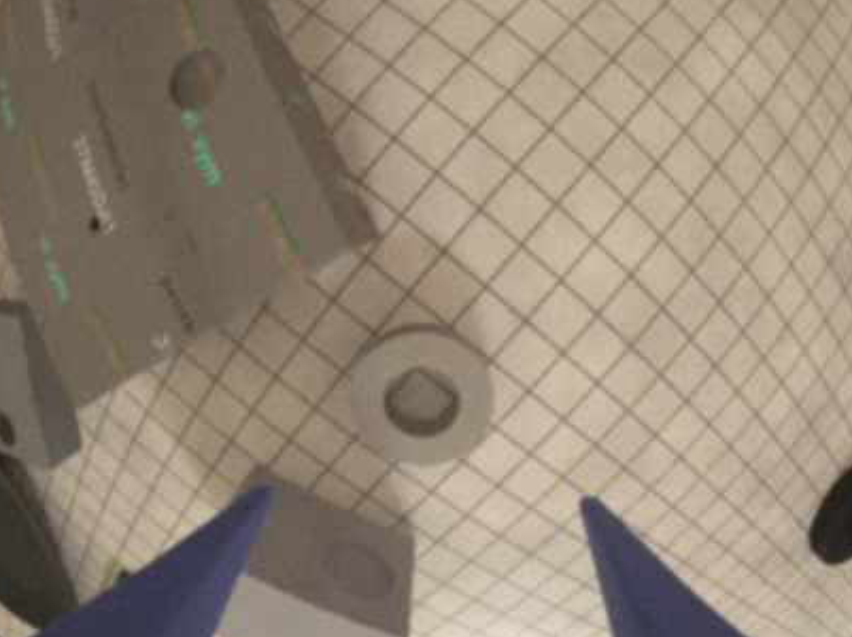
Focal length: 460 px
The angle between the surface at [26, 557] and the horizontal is 0°.
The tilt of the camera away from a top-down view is 13°.
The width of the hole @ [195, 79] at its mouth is 2.0 cm.
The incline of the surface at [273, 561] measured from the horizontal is 90°.
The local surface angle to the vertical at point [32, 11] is 90°.
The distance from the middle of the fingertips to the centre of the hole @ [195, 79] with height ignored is 14.8 cm.
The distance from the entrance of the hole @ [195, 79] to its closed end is 0.4 cm.
